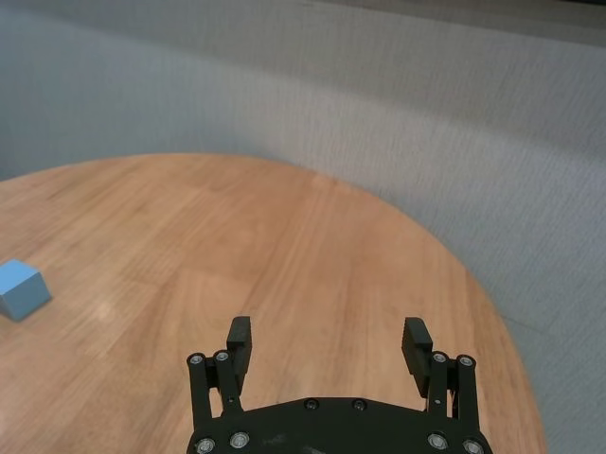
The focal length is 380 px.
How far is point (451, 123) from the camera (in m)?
0.411
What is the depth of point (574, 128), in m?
0.357
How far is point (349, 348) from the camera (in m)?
0.292
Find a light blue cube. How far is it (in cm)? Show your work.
Location: (21, 288)
Edge pixels: (25, 263), (25, 317)
Size in pixels = 317 − 263 = 54 px
Actual size ≈ 4.2 cm
Distance from the camera = focal length × actual size / size in pixels = 380 × 4.2 / 54 = 29.6 cm
